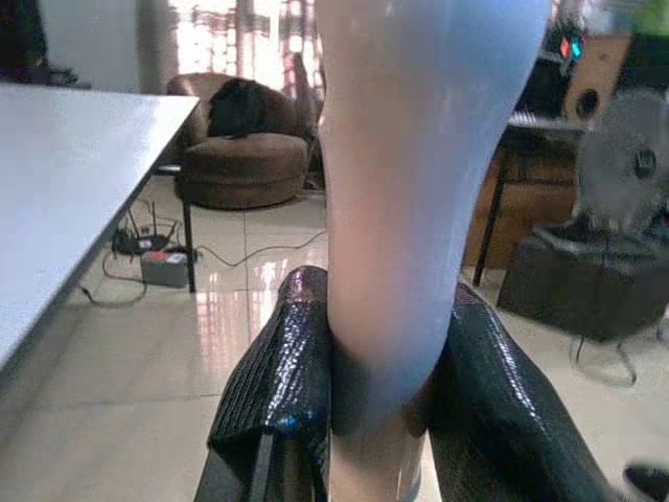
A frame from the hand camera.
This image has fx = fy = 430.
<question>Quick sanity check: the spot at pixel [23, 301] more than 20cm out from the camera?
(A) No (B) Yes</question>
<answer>(B) Yes</answer>
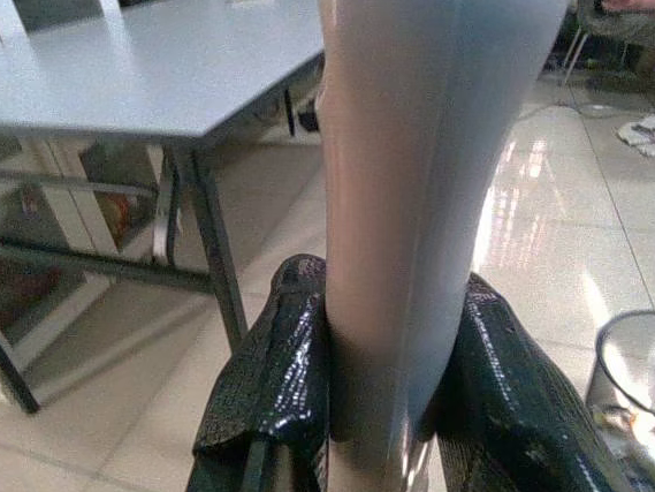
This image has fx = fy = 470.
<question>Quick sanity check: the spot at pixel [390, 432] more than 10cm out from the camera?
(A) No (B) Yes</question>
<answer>(A) No</answer>
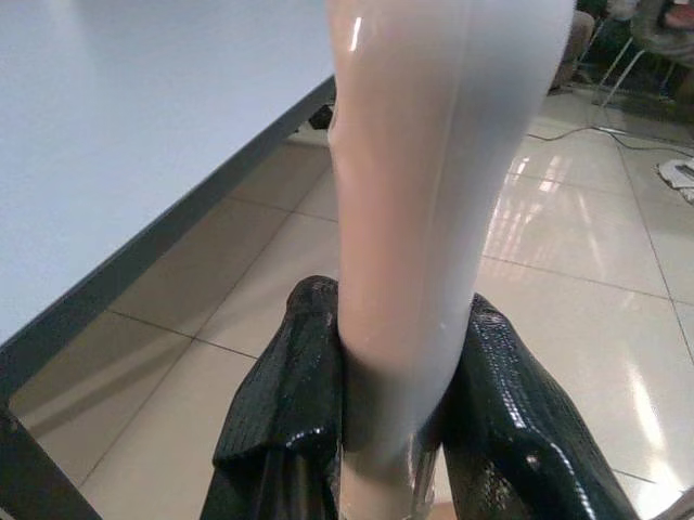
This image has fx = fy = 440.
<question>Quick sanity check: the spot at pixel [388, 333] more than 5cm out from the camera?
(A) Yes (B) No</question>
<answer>(A) Yes</answer>
